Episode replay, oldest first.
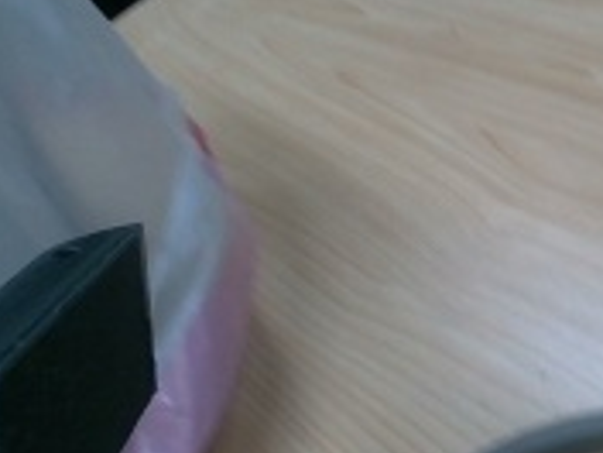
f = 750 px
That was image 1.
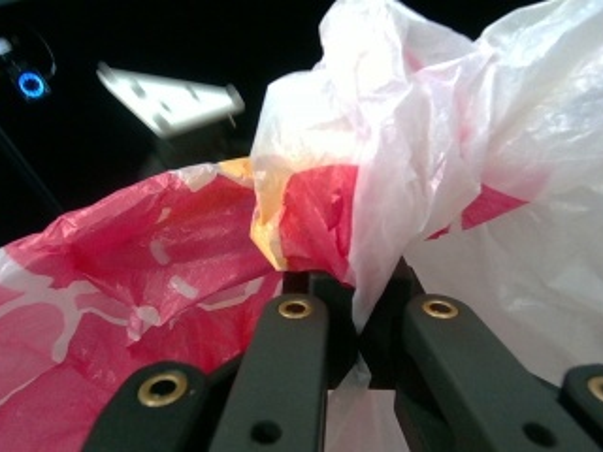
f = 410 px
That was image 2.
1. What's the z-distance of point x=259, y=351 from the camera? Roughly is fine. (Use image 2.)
The camera is 65 mm from point x=259, y=351.
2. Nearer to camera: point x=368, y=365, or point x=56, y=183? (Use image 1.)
Should be point x=56, y=183.
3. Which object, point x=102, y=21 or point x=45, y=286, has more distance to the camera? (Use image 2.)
Point x=102, y=21, I'd say.
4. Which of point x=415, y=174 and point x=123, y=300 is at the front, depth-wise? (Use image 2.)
Going with point x=415, y=174.
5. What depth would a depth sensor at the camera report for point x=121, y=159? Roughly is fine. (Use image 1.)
The depth is 245 mm.
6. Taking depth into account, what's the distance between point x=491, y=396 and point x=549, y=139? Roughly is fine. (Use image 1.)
I'd say 139 mm.
